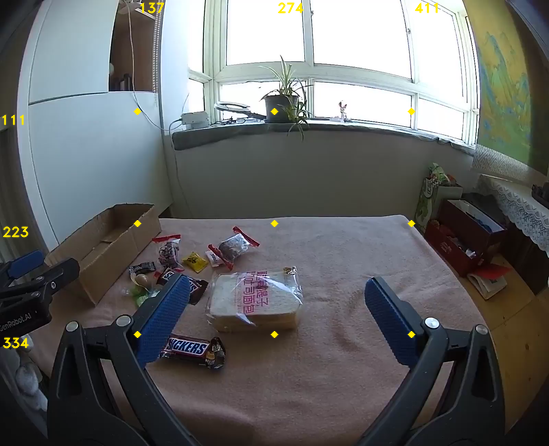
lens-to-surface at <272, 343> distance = 205 mm
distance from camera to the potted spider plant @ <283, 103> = 742 mm
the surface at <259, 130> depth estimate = 764 mm
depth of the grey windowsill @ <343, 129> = 747 mm
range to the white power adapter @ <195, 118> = 815 mm
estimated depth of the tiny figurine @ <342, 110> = 1320 mm
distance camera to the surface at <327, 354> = 187 mm
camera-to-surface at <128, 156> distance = 586 mm
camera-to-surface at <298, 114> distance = 650 mm
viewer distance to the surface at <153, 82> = 643 mm
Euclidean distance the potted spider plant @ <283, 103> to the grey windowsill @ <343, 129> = 254 mm
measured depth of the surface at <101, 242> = 377 mm
